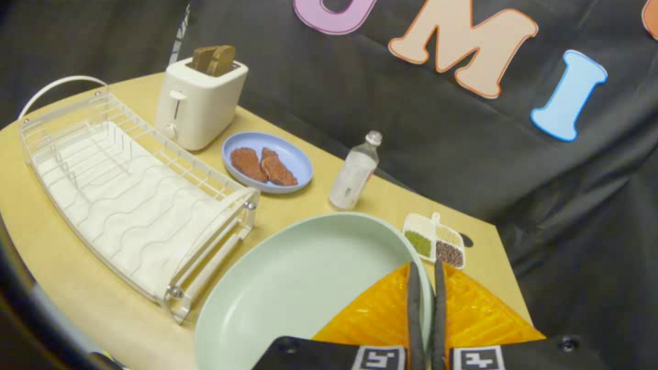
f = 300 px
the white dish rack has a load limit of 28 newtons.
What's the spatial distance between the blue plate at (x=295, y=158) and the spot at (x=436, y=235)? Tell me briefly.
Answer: I'd say 38.4 centimetres.
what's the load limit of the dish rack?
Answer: the dish rack's load limit is 28 newtons.
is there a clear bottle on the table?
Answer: yes, there is
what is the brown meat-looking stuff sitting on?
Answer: it's on a blue plate.
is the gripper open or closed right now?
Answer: closed, or nearly closed
